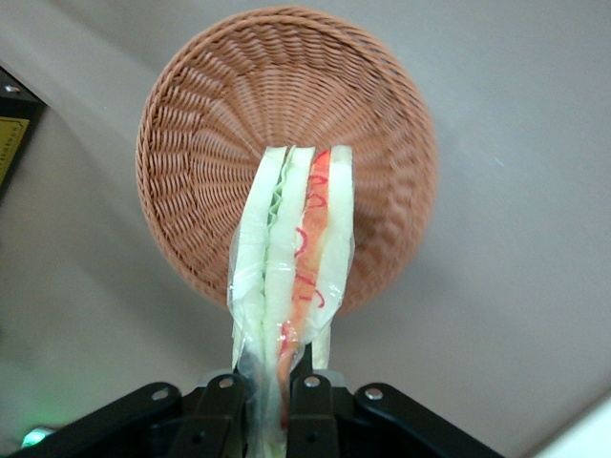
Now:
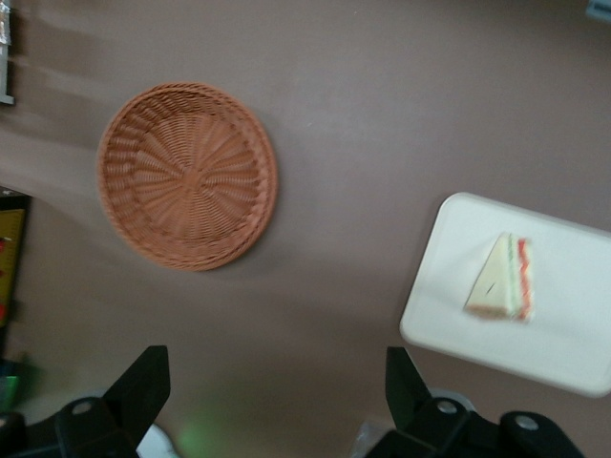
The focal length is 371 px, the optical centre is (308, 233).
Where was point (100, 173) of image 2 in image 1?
[149, 116]
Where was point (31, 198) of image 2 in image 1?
[45, 108]
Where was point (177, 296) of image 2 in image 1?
[197, 318]
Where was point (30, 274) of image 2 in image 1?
[16, 208]
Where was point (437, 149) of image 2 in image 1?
out of view
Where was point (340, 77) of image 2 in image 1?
[589, 106]
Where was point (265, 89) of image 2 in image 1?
[454, 78]
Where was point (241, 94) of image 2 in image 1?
[409, 72]
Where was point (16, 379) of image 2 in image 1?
out of view
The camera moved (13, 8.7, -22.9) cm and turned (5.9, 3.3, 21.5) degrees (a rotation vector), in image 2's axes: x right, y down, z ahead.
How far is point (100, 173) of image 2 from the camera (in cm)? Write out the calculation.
Match in image 1: (149, 116)
Lens distortion: small
Corrected for the turn = (149, 116) rotated by (-5.9, -3.3, -21.5) degrees = (101, 223)
Shift in y = 223 - 173 = 50 px
Pixels from centre = 223 - 233 = -10 px
Depth = (focal length * move down - pixels from centre * move ahead) / shift = (371 * 8.7 - (-10) * (-22.9)) / 50 = (3227.7 - 229) / 50 = 2998.7 / 50 = 60.0 cm
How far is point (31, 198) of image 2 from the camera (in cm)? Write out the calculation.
Match in image 1: (45, 108)
Lens distortion: small
Corrected for the turn = (45, 108) rotated by (-5.9, -3.3, -21.5) degrees = (-6, 255)
Shift in y = 255 - 198 = 57 px
Pixels from centre = 255 - 233 = 22 px
Depth = (focal length * move down - pixels from centre * move ahead) / shift = (371 * 8.7 - 22 * (-22.9)) / 57 = (3227.7 - (-503.8)) / 57 = 3731.5 / 57 = 65.5 cm
